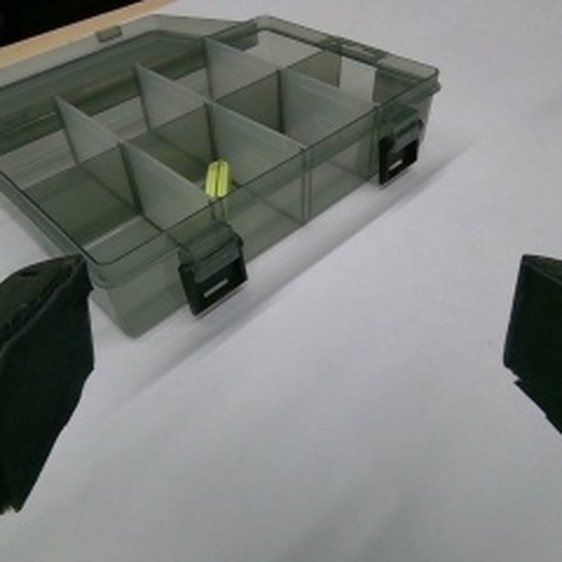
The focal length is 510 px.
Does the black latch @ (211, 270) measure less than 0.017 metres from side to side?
no

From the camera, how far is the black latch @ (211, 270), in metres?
0.186 metres

